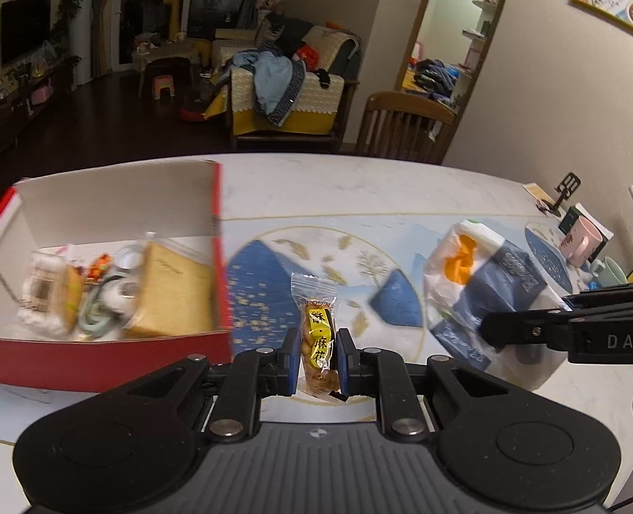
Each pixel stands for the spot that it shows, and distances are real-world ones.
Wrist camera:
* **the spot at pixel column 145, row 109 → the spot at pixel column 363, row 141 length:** 233.0 centimeters
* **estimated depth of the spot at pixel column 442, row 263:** 17.9 centimeters
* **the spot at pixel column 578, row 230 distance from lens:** 51.4 centimeters
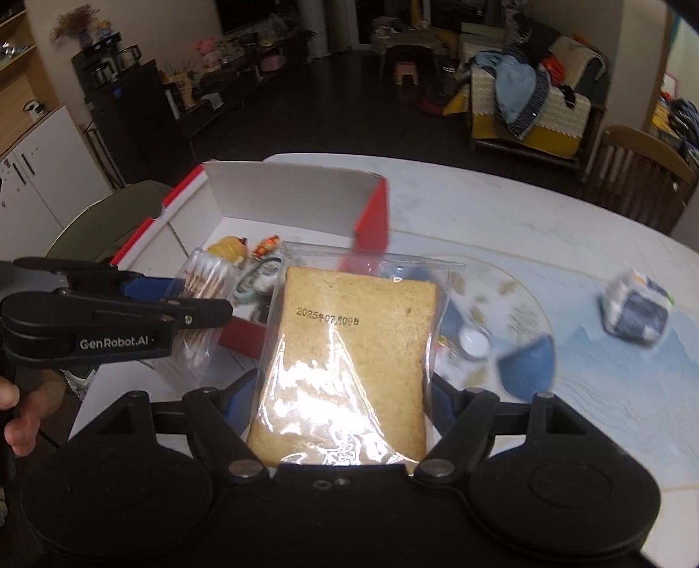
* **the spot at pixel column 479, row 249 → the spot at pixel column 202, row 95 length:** 277.5 centimeters
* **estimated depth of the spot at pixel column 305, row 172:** 38.0 centimeters
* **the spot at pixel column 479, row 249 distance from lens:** 41.2 centimeters
